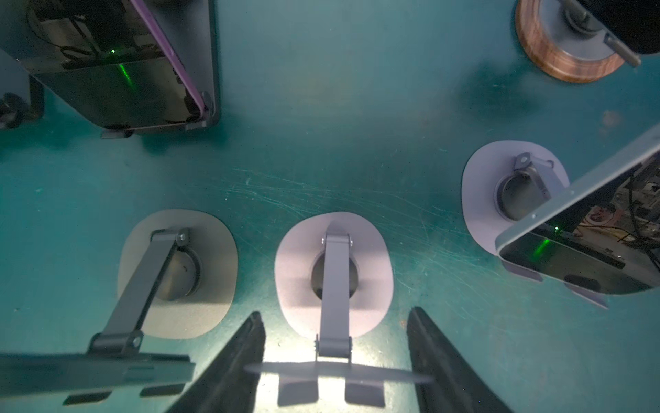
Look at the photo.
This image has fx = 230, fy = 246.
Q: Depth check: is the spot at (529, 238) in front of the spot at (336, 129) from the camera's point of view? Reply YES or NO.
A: YES
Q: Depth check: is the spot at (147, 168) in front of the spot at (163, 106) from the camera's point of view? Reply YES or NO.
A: NO
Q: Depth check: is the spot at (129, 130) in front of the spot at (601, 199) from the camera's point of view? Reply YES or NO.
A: NO
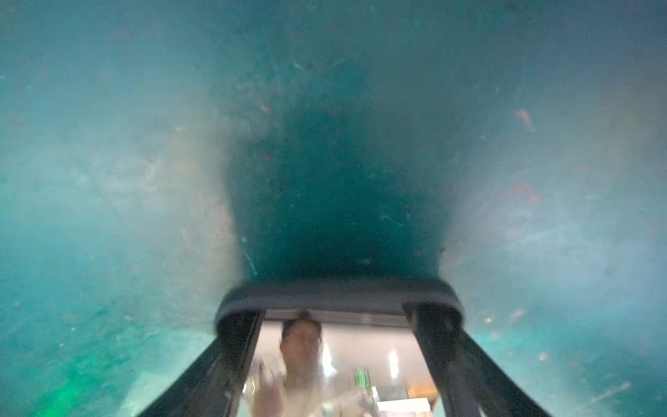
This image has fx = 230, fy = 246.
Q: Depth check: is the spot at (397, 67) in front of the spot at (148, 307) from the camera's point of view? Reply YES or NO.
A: YES
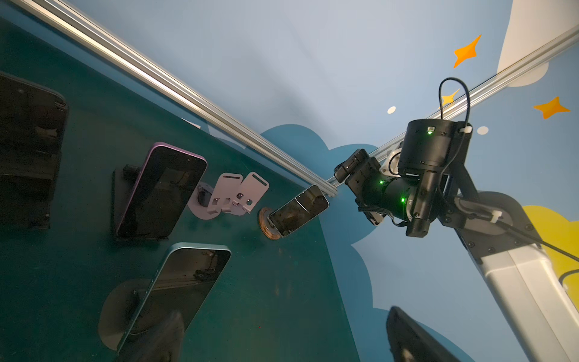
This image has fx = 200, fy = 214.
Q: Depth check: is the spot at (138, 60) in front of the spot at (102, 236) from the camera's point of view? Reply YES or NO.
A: NO
